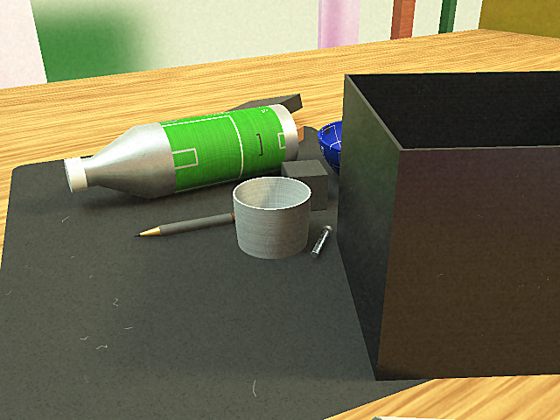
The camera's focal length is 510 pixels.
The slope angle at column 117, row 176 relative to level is 89°.
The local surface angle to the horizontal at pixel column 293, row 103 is 76°.
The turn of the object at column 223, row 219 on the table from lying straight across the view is 21°.
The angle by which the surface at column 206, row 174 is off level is 71°.
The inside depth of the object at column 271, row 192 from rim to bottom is 36 mm.
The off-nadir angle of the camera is 63°.
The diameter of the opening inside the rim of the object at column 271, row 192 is 58 mm.
